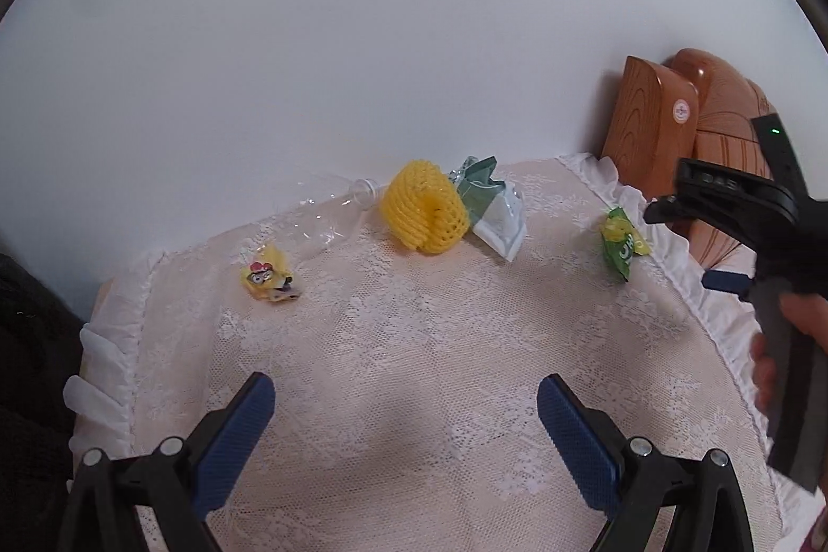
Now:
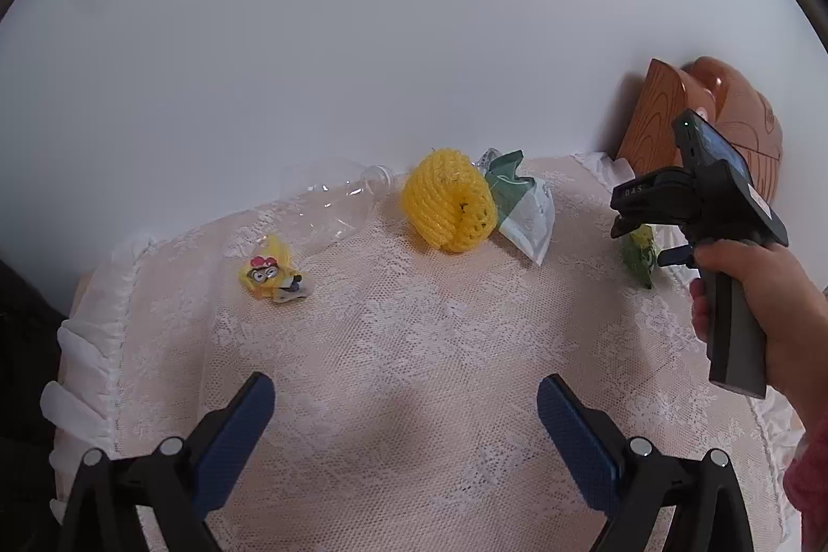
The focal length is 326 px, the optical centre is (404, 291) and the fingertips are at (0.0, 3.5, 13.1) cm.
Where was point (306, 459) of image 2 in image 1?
[293, 434]
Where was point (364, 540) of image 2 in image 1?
[340, 507]
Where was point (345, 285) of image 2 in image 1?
[333, 285]
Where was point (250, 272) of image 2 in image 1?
[249, 276]
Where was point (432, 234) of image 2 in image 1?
[409, 237]
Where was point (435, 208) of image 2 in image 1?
[409, 214]
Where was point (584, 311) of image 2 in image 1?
[555, 303]
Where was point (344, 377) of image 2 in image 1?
[329, 363]
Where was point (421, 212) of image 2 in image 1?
[397, 218]
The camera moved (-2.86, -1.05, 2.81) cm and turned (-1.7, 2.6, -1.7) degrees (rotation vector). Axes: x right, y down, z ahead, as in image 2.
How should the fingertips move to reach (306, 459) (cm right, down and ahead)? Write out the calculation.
Match in image 1: (293, 434)
Lens distortion: too large to triangulate
Depth ≈ 16.8 cm
Right of the camera ≈ -5.8 cm
Down from the camera ≈ 9.9 cm
Offset = (right, down, depth) - fingertips = (-5.8, 9.9, 16.8) - (0.0, 3.5, 13.1) = (-5.8, 6.4, 3.7) cm
Between the fingers? no
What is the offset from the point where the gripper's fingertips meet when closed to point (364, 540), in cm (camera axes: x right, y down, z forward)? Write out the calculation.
Match in image 1: (340, 507)
Lens distortion: too large to triangulate
Depth ≈ 14.0 cm
Right of the camera ≈ -2.2 cm
Down from the camera ≈ 13.7 cm
Offset = (right, down, depth) - fingertips = (-2.2, 13.7, 14.0) - (0.0, 3.5, 13.1) = (-2.2, 10.2, 0.9) cm
Between the fingers? no
